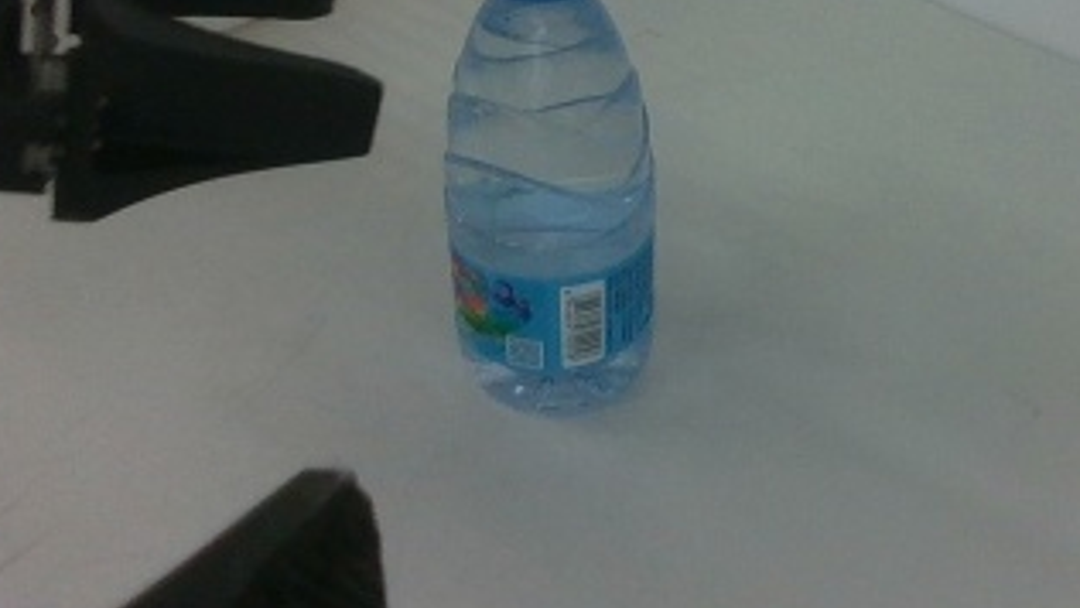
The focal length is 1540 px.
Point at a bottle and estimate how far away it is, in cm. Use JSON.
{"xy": [545, 162], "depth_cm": 44.3}
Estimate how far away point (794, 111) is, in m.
0.674
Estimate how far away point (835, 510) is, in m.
0.485
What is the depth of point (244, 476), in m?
0.480
